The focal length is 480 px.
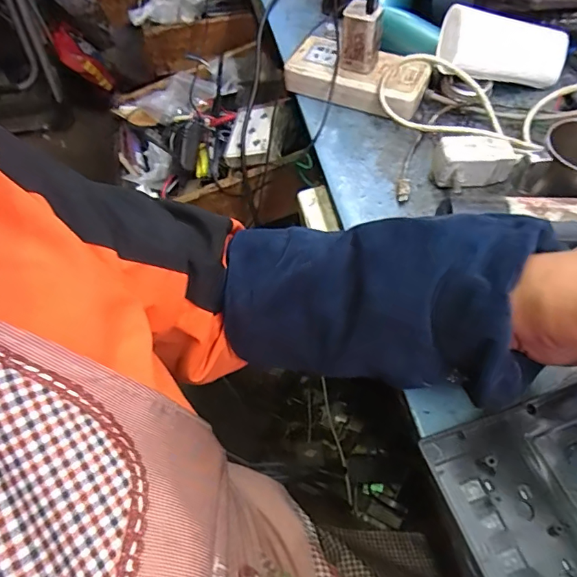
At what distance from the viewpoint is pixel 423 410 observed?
340mm

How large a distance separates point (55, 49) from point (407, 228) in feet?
5.920

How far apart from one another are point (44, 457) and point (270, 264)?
19.6cm

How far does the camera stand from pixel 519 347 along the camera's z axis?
27.9cm

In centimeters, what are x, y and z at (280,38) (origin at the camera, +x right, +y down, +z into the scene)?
(-1.0, -32.4, 62.2)

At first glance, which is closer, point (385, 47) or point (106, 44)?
point (385, 47)

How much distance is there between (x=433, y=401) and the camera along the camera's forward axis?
34.1 cm

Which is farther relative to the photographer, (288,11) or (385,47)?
(288,11)

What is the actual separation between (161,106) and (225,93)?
0.347 ft

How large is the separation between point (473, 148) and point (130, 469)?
38.5cm

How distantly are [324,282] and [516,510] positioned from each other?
0.597 feet

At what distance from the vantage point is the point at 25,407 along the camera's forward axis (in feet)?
0.679

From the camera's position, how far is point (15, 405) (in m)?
0.205

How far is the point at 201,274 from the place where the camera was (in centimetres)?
34.8

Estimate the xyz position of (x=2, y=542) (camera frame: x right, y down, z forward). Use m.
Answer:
(-0.104, 0.093, 0.176)

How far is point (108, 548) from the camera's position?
0.207m

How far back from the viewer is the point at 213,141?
0.700 m

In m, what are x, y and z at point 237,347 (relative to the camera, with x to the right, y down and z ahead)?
(-0.042, 0.049, 0.394)

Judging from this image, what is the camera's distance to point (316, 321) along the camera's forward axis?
0.330 meters

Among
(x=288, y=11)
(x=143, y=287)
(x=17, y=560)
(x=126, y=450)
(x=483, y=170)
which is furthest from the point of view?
(x=288, y=11)

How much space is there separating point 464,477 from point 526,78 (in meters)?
0.431

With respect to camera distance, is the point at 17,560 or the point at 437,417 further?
the point at 437,417

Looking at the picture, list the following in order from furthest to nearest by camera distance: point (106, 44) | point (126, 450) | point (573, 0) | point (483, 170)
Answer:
point (106, 44) > point (573, 0) > point (483, 170) > point (126, 450)
